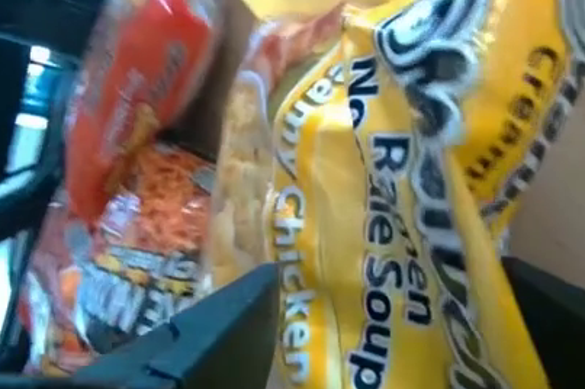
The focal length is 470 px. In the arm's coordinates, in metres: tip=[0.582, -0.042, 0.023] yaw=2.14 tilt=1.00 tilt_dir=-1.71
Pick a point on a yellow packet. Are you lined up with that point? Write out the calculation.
Yellow packet: at (450, 212)
Spot straight below the gripper: (386, 277)
Offset right in the image ≈ 0.032 m
Offset up in the image ≈ 0.008 m
Image right, in the arm's axes = (cos(yaw), sin(yaw)) = (cos(2.14), sin(2.14)) = (-0.539, 0.842)
Image up, in the arm's axes = (-sin(yaw), cos(yaw)) = (-0.842, -0.539)
Move = offset right × image right + offset up × image up = 0.032 × (-0.539, 0.842) + 0.008 × (-0.842, -0.539) = (-0.024, 0.023) m
Target = tip + move = (0.582, -0.042) + (-0.024, 0.023) = (0.558, -0.019) m
Distance to move = √((-0.024)² + 0.023²) = 0.033 m
Lined up (within 0.02 m)? 0.033 ≥ 0.02, so no
